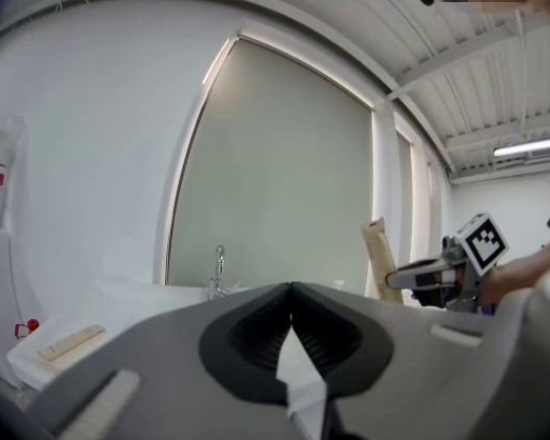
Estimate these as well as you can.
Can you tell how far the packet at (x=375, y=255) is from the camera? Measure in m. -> 0.239 metres from the camera.
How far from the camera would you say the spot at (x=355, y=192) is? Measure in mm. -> Close to 1209 millimetres.
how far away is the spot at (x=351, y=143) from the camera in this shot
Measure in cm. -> Roughly 120.2 centimetres.
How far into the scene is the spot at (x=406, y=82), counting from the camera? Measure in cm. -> About 100.8 centimetres from the camera.
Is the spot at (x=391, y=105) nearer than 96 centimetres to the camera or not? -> No
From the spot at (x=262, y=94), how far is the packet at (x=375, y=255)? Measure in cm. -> It's about 113.2 centimetres.
